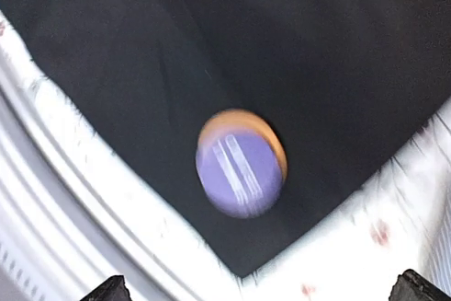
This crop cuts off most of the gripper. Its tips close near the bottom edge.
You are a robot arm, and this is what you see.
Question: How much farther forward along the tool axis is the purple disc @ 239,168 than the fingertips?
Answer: 9.3 cm

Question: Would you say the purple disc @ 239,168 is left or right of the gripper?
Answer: left

